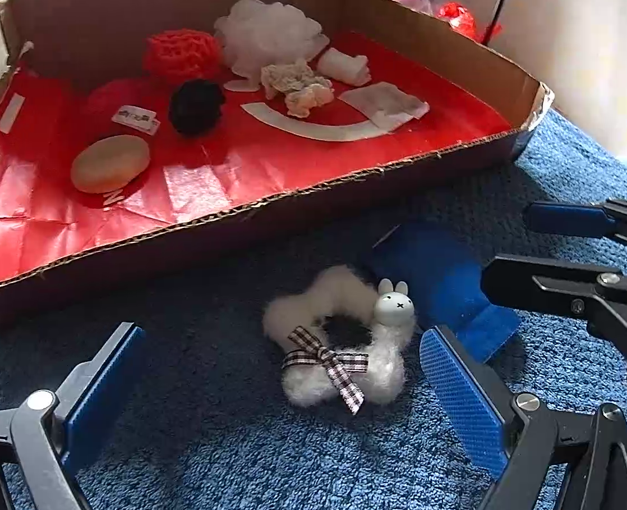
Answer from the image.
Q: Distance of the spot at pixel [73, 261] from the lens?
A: 10.0 cm
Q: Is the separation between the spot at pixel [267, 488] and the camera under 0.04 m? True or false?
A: False
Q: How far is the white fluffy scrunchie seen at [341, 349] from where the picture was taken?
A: 12.4 cm
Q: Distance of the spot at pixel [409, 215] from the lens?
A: 18.0 cm
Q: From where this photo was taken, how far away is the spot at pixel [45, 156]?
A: 17.3 cm
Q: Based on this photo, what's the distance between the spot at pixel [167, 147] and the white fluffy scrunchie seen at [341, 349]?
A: 16.8 cm
